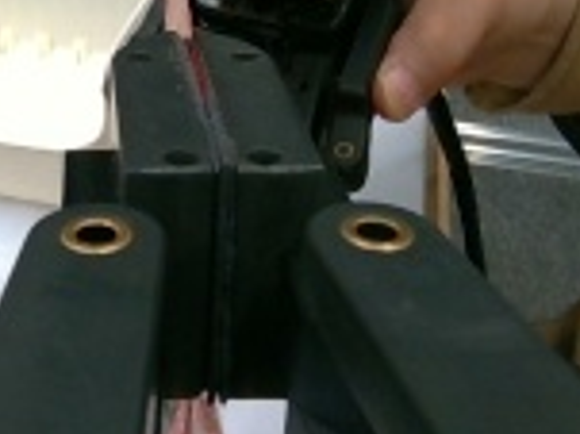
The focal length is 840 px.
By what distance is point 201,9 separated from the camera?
0.253 metres

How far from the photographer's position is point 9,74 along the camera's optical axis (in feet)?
1.619

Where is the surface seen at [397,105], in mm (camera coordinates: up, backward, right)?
(34, -260, 31)

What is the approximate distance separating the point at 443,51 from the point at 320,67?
52 mm

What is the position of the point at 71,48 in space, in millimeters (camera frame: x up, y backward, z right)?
(105, -497, -135)

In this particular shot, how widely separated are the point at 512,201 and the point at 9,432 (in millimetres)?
1403

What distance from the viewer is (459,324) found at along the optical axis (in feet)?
0.226

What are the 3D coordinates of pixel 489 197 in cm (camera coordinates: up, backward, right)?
(3.4, -141.4, 30.9)

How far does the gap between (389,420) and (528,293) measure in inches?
49.82

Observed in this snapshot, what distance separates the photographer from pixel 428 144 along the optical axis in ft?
1.578

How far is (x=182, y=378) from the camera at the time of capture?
0.091 m

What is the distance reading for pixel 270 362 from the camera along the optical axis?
0.306 ft

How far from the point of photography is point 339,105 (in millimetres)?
239

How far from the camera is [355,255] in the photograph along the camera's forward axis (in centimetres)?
7.7

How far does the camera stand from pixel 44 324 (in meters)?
0.063

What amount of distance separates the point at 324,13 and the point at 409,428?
19.9cm

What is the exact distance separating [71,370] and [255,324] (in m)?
0.034
